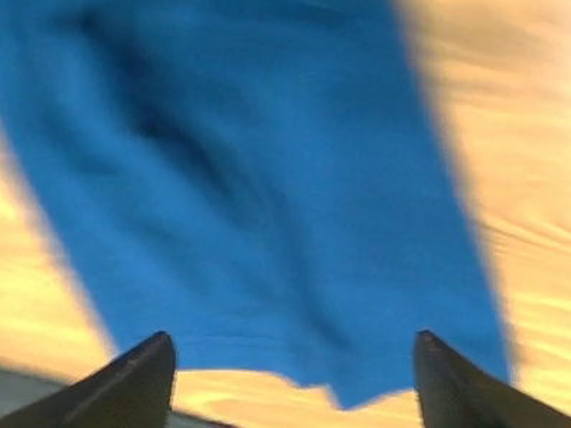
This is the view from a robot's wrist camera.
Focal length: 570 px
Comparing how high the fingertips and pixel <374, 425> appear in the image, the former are higher.
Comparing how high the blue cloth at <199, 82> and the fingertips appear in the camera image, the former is higher.
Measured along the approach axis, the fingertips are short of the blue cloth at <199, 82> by 10.0 cm.
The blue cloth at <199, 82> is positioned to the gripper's left.
